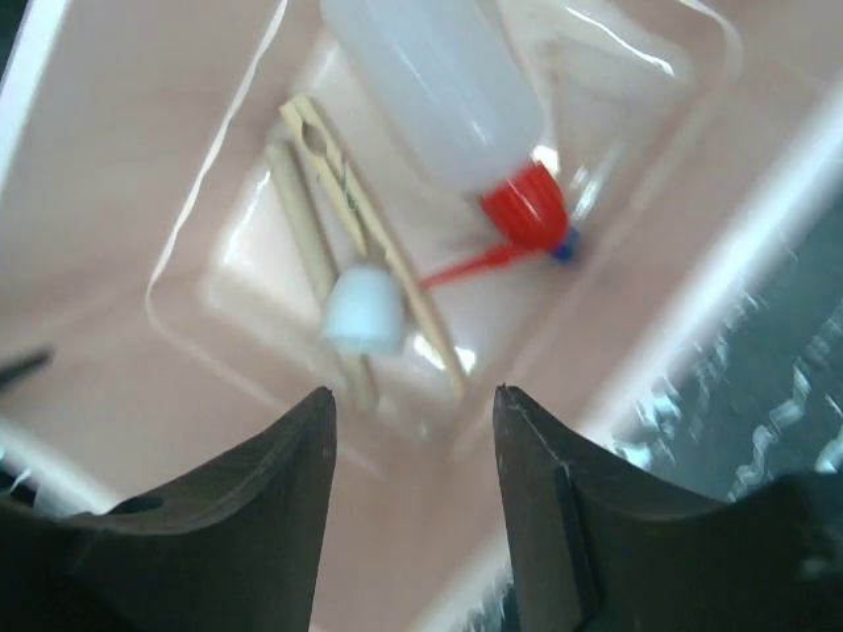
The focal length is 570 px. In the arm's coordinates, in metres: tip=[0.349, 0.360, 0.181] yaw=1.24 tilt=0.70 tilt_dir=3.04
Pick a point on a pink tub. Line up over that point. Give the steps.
Pink tub: at (87, 171)
Spot straight below the gripper: (461, 297)
Offset right in the picture ≈ -0.130 m
Offset up in the picture ≈ 0.062 m
Picture right, in the arm's axes = (cos(yaw), sin(yaw)) = (cos(1.24), sin(1.24)) = (0.325, 0.946)
Picture up, in the arm's axes = (-sin(yaw), cos(yaw)) = (-0.946, 0.325)
Move = offset right × picture right + offset up × picture up = -0.130 × (0.325, 0.946) + 0.062 × (-0.946, 0.325) = (-0.101, -0.103) m
Goal = tip + move = (0.349, 0.360) + (-0.101, -0.103) = (0.248, 0.257) m
Length of the move = √((-0.101)² + (-0.103)²) = 0.144 m
Lined up already (within 0.02 m)? 0.144 ≥ 0.02, so no
